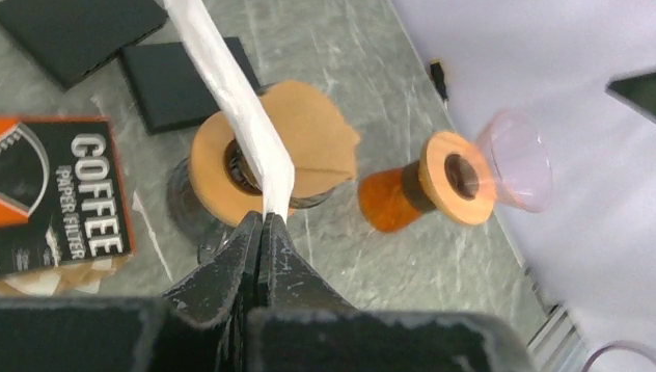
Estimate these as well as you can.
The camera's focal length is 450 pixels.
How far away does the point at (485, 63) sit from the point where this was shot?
84.1 centimetres
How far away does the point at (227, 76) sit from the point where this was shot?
15.4 centimetres
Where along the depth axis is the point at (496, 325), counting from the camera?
3.5 centimetres
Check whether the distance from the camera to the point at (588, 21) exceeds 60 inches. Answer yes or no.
no
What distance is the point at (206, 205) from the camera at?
38.9 centimetres
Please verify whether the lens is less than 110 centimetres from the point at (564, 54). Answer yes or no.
yes
